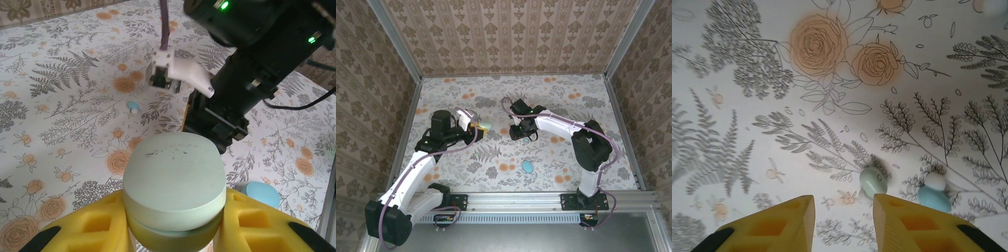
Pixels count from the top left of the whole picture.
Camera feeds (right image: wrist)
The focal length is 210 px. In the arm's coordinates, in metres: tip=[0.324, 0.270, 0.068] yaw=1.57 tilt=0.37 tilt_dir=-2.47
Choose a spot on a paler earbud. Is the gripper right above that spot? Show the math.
Paler earbud: pixel (873, 181)
Where the gripper would land: (861, 165)
Error right in the image ≈ 0.010 m
Error up in the image ≈ -0.007 m
Image right, in the arm's axes = (cos(yaw), sin(yaw)) = (cos(1.57), sin(1.57)) = (0.001, 1.000)
Image up, in the arm's axes = (-sin(yaw), cos(yaw)) = (-1.000, 0.001)
Move = error right × image right + error up × image up = 0.010 × (0.001, 1.000) + (-0.007) × (-1.000, 0.001) = (0.007, 0.010) m
New position = tip + move = (0.324, 0.270) + (0.007, 0.010) = (0.331, 0.280) m
Distance to move = √(0.007² + 0.010²) = 0.012 m
Lined up (within 0.02 m)? 0.012 < 0.02, so yes
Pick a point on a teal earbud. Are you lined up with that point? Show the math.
Teal earbud: pixel (933, 195)
Where the gripper would land: (861, 165)
Error right in the image ≈ 0.047 m
Error up in the image ≈ -0.014 m
Image right, in the arm's axes = (cos(yaw), sin(yaw)) = (cos(1.57), sin(1.57)) = (0.001, 1.000)
Image up, in the arm's axes = (-sin(yaw), cos(yaw)) = (-1.000, 0.001)
Move = error right × image right + error up × image up = 0.047 × (0.001, 1.000) + (-0.014) × (-1.000, 0.001) = (0.014, 0.047) m
New position = tip + move = (0.324, 0.270) + (0.014, 0.047) = (0.338, 0.317) m
Distance to move = √(0.014² + 0.047²) = 0.049 m
Lined up (within 0.02 m)? 0.049 ≥ 0.02, so no
